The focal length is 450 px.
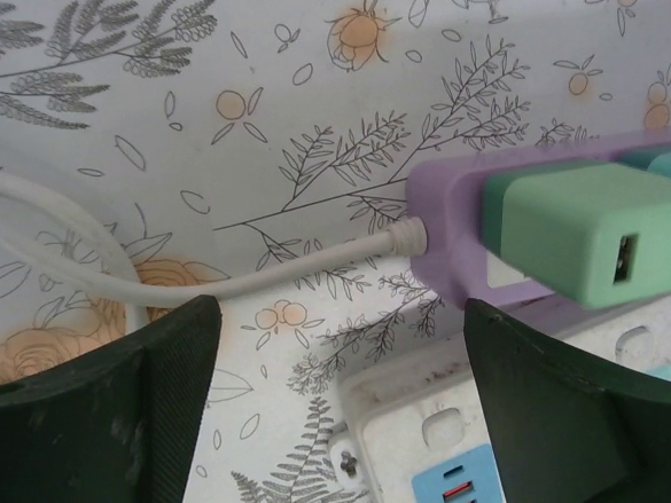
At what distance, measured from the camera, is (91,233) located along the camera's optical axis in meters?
0.144

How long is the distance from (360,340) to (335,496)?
75 mm

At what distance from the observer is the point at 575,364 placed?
0.088 metres

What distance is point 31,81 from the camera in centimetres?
13.1

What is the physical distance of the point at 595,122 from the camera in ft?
0.589

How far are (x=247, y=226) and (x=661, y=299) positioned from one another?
160 mm

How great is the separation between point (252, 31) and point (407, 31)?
0.053 metres

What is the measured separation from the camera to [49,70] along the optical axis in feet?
0.430

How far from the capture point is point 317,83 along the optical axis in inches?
5.91

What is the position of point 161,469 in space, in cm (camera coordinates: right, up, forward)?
(-4.0, -4.9, 10.1)

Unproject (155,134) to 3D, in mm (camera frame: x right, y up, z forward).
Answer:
(-57, 37, 142)

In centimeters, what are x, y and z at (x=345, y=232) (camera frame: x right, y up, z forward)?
(0.4, 0.7, 16.6)

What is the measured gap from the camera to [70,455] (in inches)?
2.66

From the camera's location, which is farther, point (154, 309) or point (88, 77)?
point (154, 309)

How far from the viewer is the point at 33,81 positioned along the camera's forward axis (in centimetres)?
13.1

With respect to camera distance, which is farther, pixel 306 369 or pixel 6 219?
pixel 306 369

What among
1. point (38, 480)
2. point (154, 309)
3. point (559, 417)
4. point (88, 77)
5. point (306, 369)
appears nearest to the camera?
point (38, 480)

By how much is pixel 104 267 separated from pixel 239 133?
63 millimetres

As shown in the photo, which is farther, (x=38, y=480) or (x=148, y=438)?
(x=148, y=438)

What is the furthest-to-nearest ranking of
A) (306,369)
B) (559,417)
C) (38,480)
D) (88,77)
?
1. (306,369)
2. (88,77)
3. (559,417)
4. (38,480)

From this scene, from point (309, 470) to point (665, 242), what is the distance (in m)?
0.156

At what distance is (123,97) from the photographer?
0.137 meters
